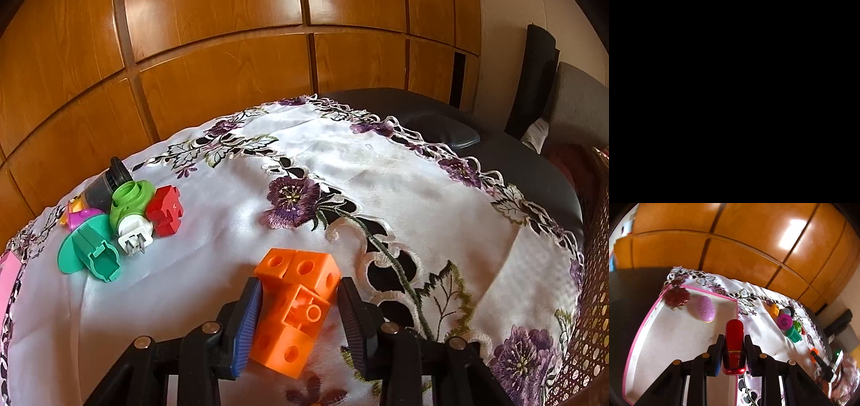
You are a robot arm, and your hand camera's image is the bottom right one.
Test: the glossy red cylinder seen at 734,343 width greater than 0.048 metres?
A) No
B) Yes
A) No
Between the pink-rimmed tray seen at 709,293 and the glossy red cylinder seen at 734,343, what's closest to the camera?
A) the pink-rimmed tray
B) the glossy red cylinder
B) the glossy red cylinder
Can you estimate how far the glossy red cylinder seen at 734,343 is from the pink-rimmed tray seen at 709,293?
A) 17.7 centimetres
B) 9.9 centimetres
A) 17.7 centimetres
